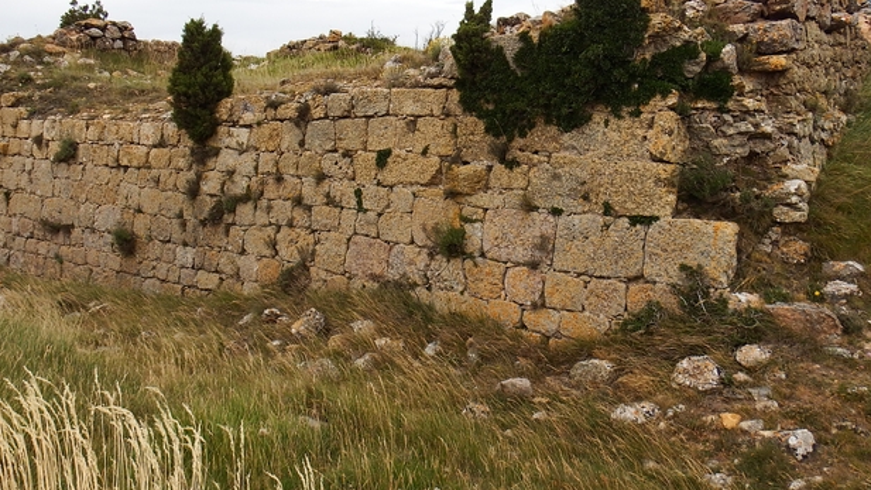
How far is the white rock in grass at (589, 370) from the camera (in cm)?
588.7
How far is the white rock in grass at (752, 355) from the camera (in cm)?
538.7
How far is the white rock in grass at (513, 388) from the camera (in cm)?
588.7
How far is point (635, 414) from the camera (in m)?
5.246
